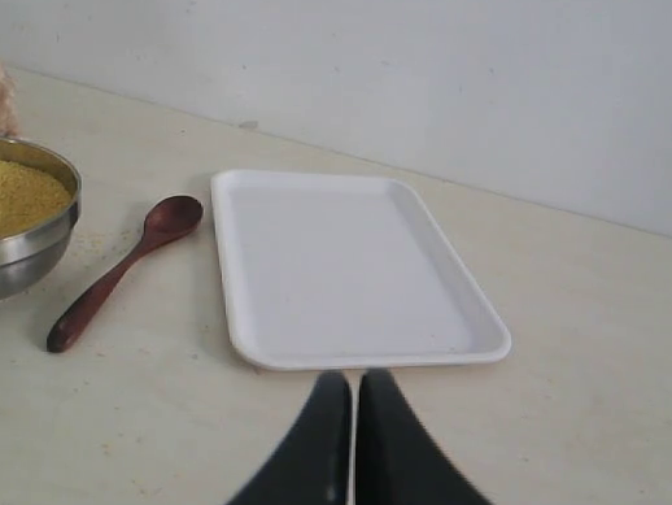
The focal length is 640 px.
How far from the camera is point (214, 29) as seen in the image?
2.179 feet

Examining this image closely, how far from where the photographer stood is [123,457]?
1.082 ft

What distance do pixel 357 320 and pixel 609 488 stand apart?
0.19 metres

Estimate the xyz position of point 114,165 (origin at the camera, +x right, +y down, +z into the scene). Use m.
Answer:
(-0.198, -0.078, 0.583)

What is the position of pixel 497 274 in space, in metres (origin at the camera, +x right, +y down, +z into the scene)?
(0.138, 0.019, 0.542)

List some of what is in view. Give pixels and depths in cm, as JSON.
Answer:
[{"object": "spoon", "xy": [123, 270], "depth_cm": 44.1}]

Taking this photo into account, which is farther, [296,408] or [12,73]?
[12,73]

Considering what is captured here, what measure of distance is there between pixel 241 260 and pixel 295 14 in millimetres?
284

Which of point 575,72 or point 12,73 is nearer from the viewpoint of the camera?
point 575,72

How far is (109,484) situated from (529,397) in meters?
0.26

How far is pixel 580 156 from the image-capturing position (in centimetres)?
64.1

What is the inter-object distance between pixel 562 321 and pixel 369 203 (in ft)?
0.68

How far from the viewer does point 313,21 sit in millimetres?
634

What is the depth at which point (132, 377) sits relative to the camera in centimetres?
37.5

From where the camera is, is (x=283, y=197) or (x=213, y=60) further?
(x=213, y=60)

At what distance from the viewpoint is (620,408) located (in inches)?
16.76

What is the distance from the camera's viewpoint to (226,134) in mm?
689

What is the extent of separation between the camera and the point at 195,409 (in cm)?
36.3
